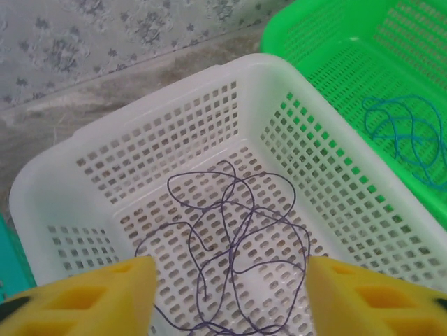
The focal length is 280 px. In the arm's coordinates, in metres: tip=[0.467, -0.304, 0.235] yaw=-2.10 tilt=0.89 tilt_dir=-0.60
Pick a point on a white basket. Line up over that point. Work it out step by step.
White basket: at (140, 104)
Going straight down, the gripper lands at: (213, 288)
Error right in the picture ≈ -0.069 m
Error up in the picture ≈ 0.139 m
Picture right, in the arm's axes = (cos(yaw), sin(yaw)) = (cos(-2.10), sin(-2.10)) = (-0.505, -0.863)
Picture up, in the arm's axes = (-sin(yaw), cos(yaw)) = (0.863, -0.505)
Move = error right × picture right + error up × picture up = -0.069 × (-0.505, -0.863) + 0.139 × (0.863, -0.505) = (0.155, -0.011) m
Target = tip + move = (0.467, -0.304) + (0.155, -0.011) = (0.622, -0.315) m
Distance to move = √(0.155² + (-0.011)²) = 0.155 m
Lined up before moving (within 0.02 m)? 0.155 ≥ 0.02, so no
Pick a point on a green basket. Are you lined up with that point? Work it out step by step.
Green basket: at (314, 42)
Going straight down, the gripper lands at: (213, 288)
Error right in the picture ≈ 0.131 m
Error up in the picture ≈ 0.312 m
Picture right, in the arm's axes = (cos(yaw), sin(yaw)) = (cos(-2.10), sin(-2.10)) = (-0.505, -0.863)
Picture up, in the arm's axes = (-sin(yaw), cos(yaw)) = (0.863, -0.505)
Move = error right × picture right + error up × picture up = 0.131 × (-0.505, -0.863) + 0.312 × (0.863, -0.505) = (0.203, -0.271) m
Target = tip + move = (0.467, -0.304) + (0.203, -0.271) = (0.670, -0.575) m
Distance to move = √(0.203² + (-0.271)²) = 0.339 m
Lined up (within 0.02 m)? 0.339 ≥ 0.02, so no
